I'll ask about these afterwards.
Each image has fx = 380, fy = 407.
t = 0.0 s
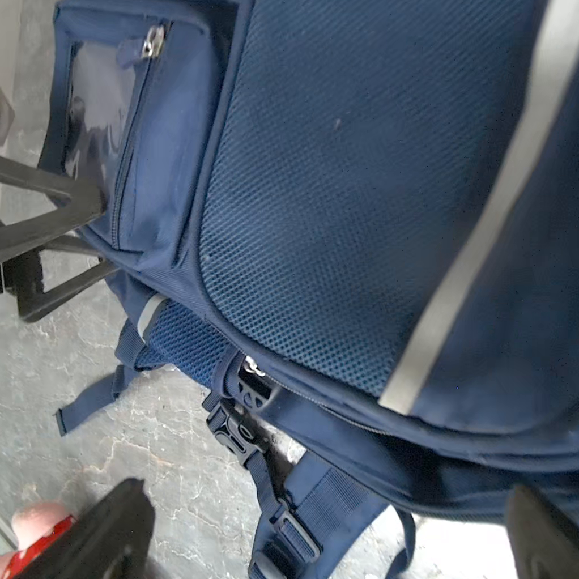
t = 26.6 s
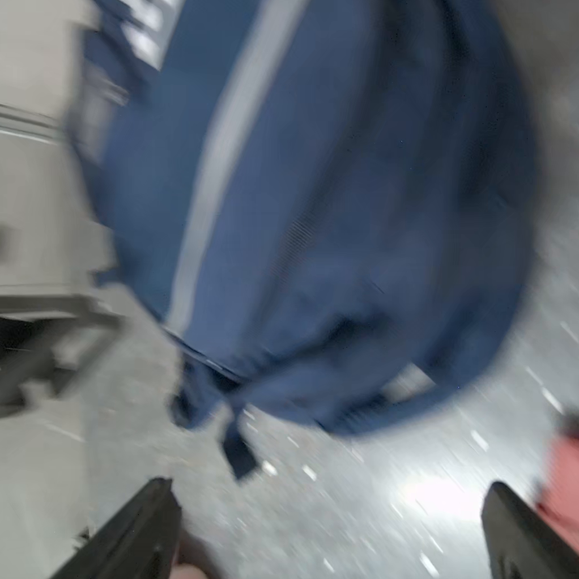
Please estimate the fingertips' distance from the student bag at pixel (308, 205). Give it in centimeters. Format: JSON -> {"result_cm": 12.3}
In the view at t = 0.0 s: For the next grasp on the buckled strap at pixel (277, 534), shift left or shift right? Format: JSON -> {"result": "left"}
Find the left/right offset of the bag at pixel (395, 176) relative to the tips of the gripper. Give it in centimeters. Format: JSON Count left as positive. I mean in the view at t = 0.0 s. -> {"left_cm": -2.3}
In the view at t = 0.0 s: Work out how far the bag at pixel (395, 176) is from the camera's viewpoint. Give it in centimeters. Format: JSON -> {"result_cm": 12.9}
